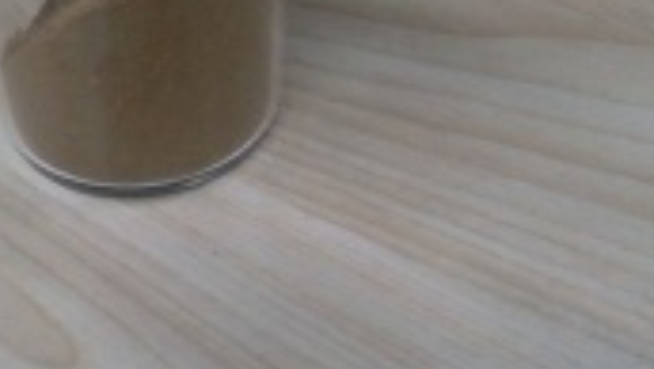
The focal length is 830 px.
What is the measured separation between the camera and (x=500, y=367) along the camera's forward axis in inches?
7.59

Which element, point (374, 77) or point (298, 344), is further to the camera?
point (374, 77)

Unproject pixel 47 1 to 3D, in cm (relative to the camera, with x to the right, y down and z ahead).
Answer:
(-6.2, -4.1, 17.7)

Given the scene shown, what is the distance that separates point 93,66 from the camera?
0.19 metres

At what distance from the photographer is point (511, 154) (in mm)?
238

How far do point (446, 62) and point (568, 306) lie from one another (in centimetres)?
8.9

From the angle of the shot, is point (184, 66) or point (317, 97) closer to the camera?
point (184, 66)

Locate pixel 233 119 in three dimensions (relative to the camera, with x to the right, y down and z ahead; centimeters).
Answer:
(-2.5, -1.7, 21.5)

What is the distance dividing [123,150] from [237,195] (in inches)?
1.32

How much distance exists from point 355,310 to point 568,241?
5.8 centimetres

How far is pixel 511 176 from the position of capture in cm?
23.2

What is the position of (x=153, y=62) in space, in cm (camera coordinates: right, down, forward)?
(-4.1, -2.8, 18.9)

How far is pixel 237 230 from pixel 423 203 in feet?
0.16

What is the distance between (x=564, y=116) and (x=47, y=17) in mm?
149

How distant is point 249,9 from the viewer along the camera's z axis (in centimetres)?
19.6

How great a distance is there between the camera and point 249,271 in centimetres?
20.5

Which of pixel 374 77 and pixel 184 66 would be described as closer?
pixel 184 66

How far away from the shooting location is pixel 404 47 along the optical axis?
265 millimetres

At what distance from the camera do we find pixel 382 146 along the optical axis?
23.6 cm

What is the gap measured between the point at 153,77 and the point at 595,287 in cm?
11.7

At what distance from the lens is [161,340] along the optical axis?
190 mm
